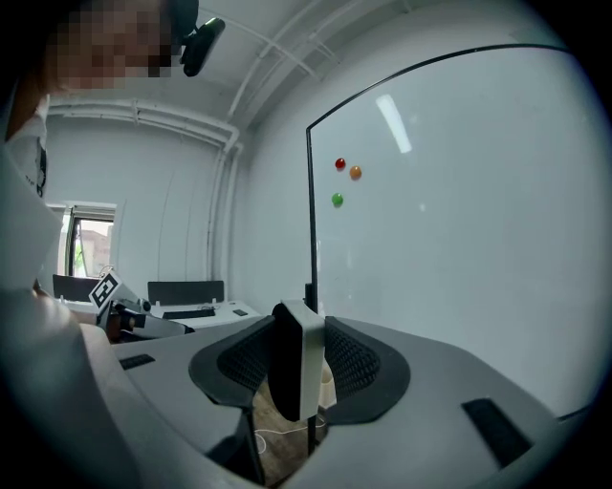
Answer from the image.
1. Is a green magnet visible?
yep
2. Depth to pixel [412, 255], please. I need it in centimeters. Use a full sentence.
From the viewpoint of this photo, pixel [412, 255] is 22.6 centimeters away.
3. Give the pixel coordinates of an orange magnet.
[357, 172]
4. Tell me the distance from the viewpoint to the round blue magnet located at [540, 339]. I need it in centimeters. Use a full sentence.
I can't see the round blue magnet here.
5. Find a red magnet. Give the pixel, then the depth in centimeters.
[339, 163], 35.0 centimeters
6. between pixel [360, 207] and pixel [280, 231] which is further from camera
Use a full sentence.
Between pixel [360, 207] and pixel [280, 231], the greater distance from the camera belongs to pixel [280, 231].
